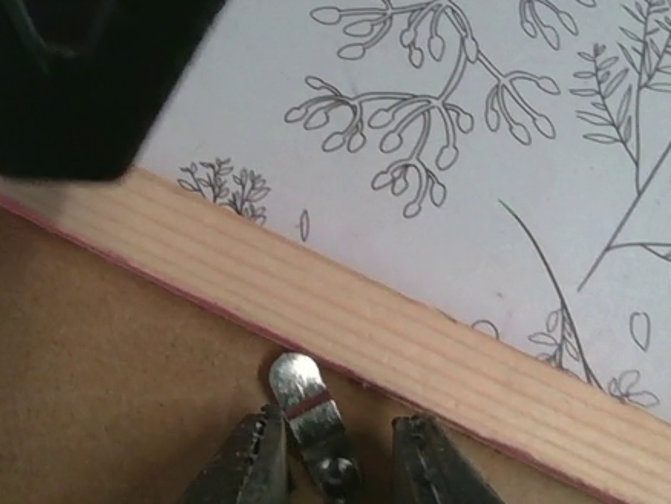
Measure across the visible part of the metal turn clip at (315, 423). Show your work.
True size ≈ 2.3 cm
Edge pixels: (284, 354), (348, 496)
Size in pixels = √((348 − 284)² + (496 − 354)²) = 156 px
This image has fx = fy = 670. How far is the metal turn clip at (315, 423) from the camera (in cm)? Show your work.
Distance from the camera = focal length × true size / size in pixels = 670 × 2.3 / 156 = 9.9 cm
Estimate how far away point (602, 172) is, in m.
0.132
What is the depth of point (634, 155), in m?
0.134
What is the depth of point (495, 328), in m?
0.121
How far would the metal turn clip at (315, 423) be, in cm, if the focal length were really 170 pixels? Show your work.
Distance from the camera = focal length × true size / size in pixels = 170 × 2.3 / 156 = 2.5 cm
